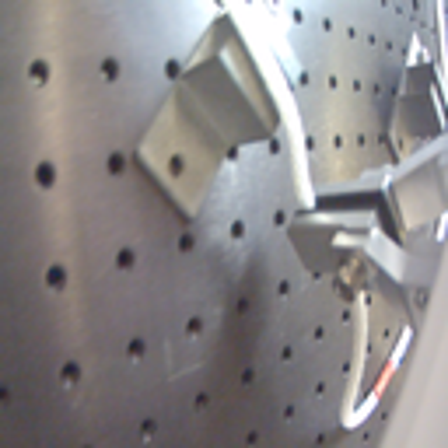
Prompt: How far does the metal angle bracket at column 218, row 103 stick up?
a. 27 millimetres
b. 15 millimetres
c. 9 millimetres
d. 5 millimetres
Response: a

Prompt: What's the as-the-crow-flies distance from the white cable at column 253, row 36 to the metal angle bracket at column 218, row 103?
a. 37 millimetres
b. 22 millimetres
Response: b

